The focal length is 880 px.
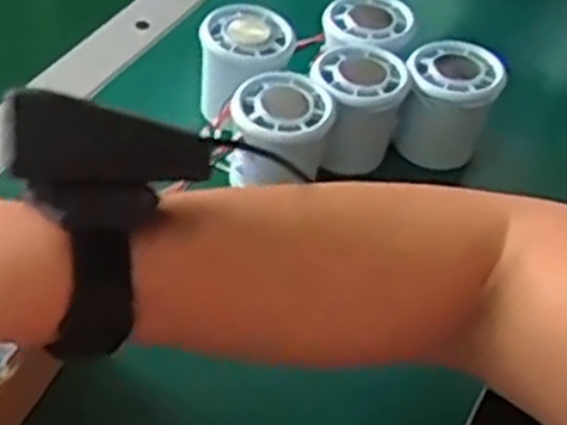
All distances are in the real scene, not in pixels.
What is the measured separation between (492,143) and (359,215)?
1.528ft

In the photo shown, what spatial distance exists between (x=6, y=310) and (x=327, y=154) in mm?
280

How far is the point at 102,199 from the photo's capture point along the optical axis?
299 millimetres

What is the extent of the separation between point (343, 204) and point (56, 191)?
0.400ft

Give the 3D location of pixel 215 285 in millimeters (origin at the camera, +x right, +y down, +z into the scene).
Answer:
(-27, 28, 333)

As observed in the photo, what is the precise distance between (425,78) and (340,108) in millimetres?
57

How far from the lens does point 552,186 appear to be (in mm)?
816

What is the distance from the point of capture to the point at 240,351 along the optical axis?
0.357 metres

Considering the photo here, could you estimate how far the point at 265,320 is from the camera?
0.348 metres

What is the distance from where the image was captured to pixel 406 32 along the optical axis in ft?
1.836

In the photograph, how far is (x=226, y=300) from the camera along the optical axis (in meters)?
0.338

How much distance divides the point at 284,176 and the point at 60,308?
0.762ft

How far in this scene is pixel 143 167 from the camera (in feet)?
0.989

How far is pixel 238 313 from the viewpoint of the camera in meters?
0.343

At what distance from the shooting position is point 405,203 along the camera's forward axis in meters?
0.373

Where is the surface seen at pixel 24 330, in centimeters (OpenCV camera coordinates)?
(-9.1, 4.1, 29.9)

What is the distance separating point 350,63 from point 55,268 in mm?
286

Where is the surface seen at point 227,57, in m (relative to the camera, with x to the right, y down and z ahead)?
(-0.034, -0.090, 0.526)
